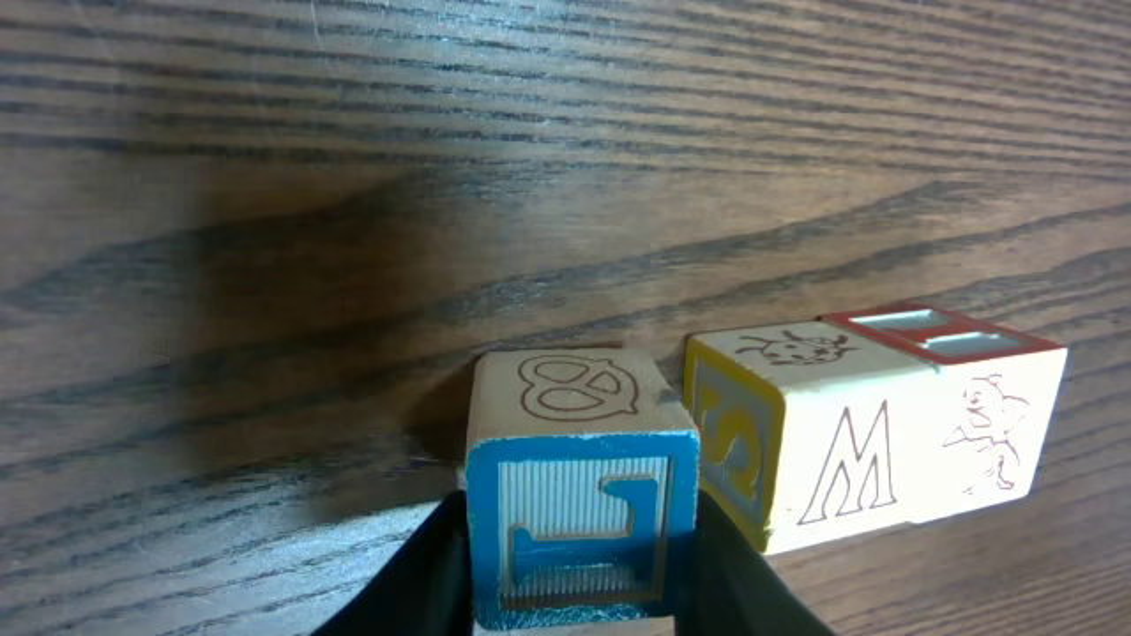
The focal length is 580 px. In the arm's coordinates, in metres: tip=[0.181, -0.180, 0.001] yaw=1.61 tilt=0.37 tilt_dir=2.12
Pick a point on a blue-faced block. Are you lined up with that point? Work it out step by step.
Blue-faced block: at (584, 439)
Spot straight below the gripper: (562, 522)
Offset right in the picture ≈ -0.003 m
Offset up in the picture ≈ 0.024 m
Picture right, in the arm's axes = (cos(yaw), sin(yaw)) = (cos(1.61), sin(1.61)) = (-0.039, 0.999)
Picture up, in the arm's axes = (-sin(yaw), cos(yaw)) = (-0.999, -0.039)
Move = offset right × picture right + offset up × picture up = -0.003 × (-0.039, 0.999) + 0.024 × (-0.999, -0.039) = (-0.024, -0.004) m
Goal = tip + move = (0.181, -0.180) + (-0.024, -0.004) = (0.157, -0.184) m
Distance to move = √((-0.024)² + (-0.004)²) = 0.024 m
Lined up (within 0.02 m)? 0.024 ≥ 0.02, so no
